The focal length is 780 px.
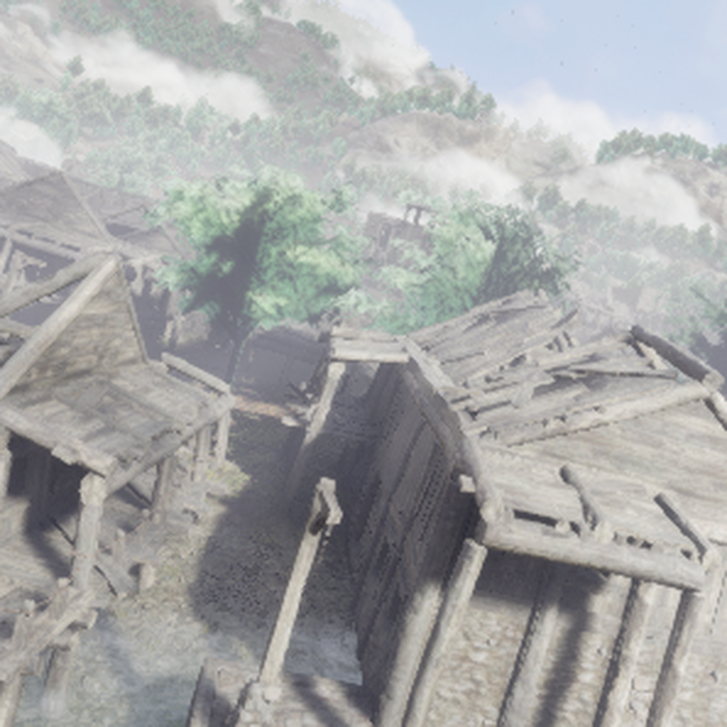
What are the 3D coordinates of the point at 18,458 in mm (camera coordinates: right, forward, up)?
(-7224, 18274, -1952)

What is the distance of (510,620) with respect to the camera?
16.5m

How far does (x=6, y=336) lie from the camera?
24516 millimetres

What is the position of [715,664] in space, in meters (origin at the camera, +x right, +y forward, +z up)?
(7.93, 17.19, -6.69)

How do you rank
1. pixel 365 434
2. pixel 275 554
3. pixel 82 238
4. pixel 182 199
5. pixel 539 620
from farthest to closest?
pixel 82 238
pixel 182 199
pixel 365 434
pixel 275 554
pixel 539 620

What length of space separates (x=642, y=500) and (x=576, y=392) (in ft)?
8.66

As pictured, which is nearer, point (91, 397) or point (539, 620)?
point (539, 620)

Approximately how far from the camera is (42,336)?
18012 mm

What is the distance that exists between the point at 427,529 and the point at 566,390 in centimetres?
425

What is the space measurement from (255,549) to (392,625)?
24.9 ft

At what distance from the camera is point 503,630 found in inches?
650

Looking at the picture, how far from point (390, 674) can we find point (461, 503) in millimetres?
3640

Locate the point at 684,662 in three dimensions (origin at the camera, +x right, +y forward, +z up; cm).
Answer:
(610, 1458, -559)

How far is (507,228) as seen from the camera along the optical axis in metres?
36.4

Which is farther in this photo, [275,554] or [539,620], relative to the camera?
[275,554]

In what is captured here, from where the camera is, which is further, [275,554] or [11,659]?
[275,554]

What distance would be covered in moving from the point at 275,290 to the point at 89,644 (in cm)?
2048

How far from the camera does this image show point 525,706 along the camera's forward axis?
53.9 feet

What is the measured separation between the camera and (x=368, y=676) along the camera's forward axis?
57.9 feet

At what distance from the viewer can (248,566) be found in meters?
23.4

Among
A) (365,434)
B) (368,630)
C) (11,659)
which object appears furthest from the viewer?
(365,434)

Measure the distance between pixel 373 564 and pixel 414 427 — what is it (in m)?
3.65

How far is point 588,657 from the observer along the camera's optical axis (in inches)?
662
